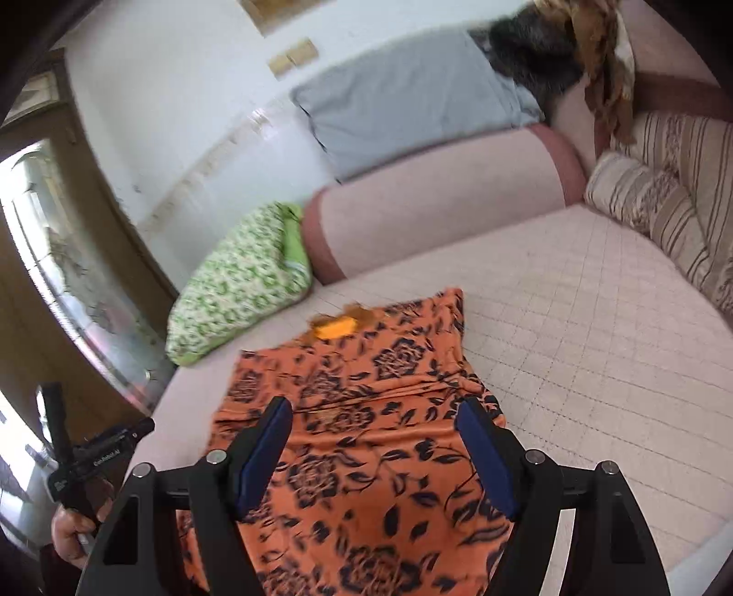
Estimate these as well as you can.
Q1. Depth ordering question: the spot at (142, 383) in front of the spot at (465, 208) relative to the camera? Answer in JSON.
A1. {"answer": false}

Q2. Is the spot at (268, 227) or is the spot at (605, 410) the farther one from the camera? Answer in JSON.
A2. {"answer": "spot at (268, 227)"}

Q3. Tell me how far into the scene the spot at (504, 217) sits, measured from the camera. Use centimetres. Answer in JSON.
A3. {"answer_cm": 59}

